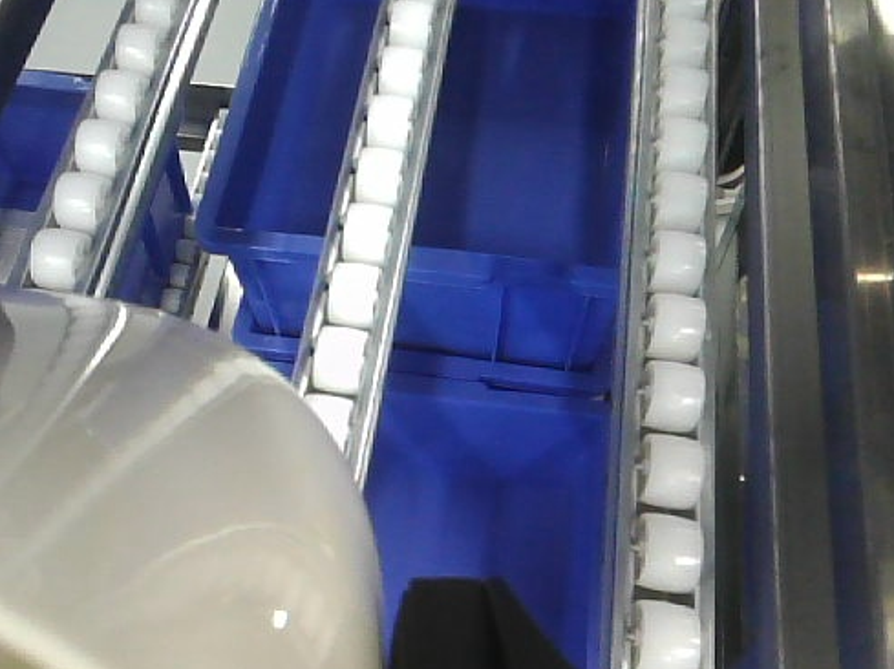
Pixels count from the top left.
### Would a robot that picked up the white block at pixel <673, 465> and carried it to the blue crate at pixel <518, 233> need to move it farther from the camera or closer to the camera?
farther

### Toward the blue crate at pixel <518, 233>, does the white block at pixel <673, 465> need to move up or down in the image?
up

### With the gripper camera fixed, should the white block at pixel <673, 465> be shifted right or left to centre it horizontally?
left

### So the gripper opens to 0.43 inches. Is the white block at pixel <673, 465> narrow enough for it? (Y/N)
N

